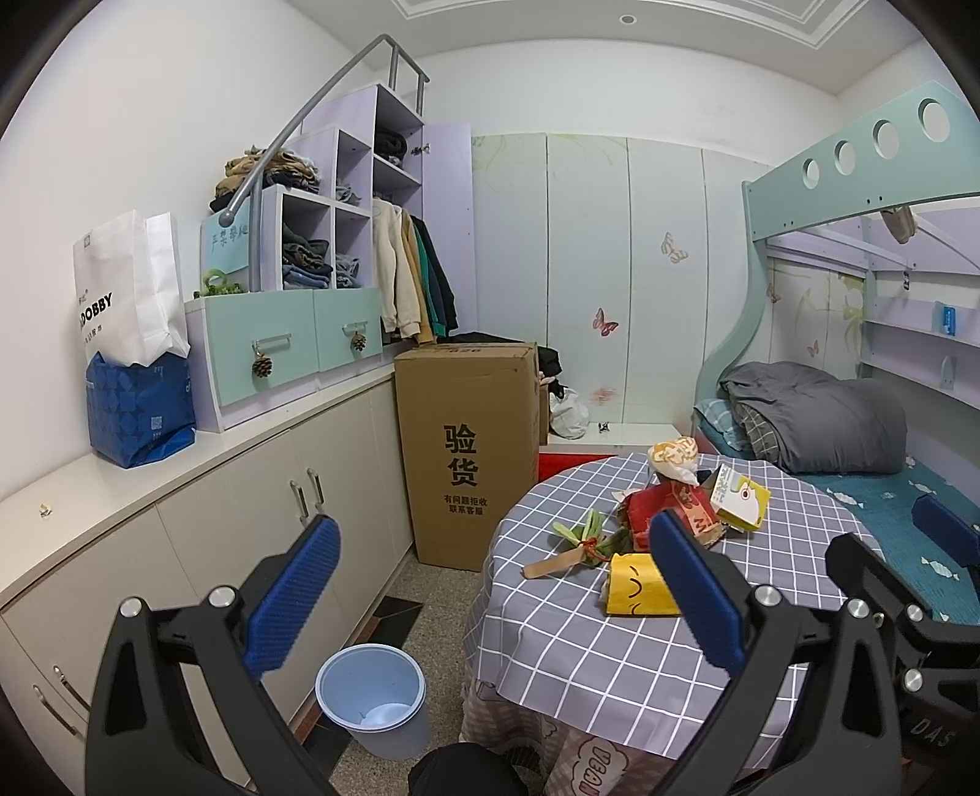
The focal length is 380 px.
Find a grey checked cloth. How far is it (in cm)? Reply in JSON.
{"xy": [628, 681], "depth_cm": 23.5}
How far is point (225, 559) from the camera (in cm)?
54.7
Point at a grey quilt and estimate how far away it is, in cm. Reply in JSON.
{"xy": [794, 401], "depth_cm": 110.1}
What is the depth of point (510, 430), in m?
1.194
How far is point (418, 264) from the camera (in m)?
1.365
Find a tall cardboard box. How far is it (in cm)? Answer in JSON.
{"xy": [467, 401], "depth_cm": 118.7}
